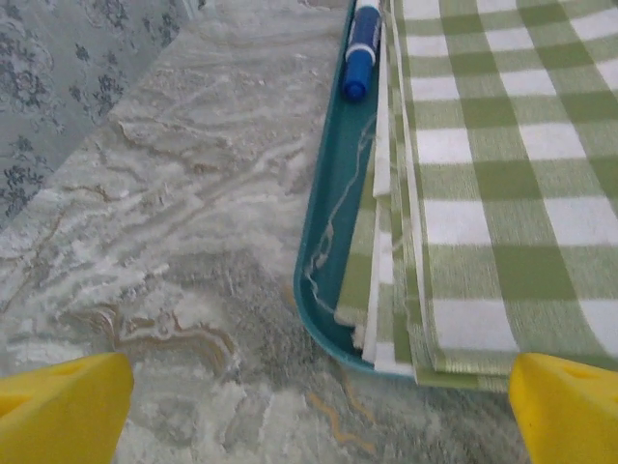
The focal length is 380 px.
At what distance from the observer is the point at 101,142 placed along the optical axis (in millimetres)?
250

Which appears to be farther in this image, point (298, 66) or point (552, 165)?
point (298, 66)

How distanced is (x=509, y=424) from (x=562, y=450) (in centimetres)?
5.2

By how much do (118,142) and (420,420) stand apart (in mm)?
238

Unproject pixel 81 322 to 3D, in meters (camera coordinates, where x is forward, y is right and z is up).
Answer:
(0.168, -0.104, -0.040)

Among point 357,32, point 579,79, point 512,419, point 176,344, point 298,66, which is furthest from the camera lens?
point 298,66

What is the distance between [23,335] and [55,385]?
126 mm

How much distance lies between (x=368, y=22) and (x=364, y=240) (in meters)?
0.170

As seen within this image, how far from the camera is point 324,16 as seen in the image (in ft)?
1.016

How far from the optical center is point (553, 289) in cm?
13.7

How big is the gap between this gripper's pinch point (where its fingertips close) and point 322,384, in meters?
0.049

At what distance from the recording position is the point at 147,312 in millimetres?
166

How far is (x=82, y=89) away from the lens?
316 millimetres

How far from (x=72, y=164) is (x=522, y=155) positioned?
0.854ft

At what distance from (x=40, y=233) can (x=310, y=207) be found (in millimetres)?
155

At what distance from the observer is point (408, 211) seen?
0.545ft

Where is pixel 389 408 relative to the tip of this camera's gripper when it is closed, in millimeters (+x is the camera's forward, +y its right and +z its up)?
(37, 25, -25)

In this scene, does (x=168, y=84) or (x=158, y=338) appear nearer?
(x=158, y=338)

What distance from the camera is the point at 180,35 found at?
33.0 cm

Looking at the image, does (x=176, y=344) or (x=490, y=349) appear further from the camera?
(x=176, y=344)

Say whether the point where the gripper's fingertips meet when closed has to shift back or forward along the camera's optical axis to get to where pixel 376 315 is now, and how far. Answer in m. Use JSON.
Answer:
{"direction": "forward", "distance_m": 0.046}

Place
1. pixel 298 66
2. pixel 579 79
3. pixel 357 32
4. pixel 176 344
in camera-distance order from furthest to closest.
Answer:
pixel 298 66, pixel 357 32, pixel 579 79, pixel 176 344

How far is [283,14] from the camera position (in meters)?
0.324

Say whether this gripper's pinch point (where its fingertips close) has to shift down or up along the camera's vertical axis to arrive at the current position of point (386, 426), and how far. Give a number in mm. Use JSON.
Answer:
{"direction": "down", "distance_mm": 30}

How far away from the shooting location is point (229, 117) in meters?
0.244

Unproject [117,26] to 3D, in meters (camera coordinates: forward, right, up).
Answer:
(0.342, -0.179, 0.188)

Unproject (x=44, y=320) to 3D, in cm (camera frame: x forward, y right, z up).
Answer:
(17.2, -12.3, -4.0)
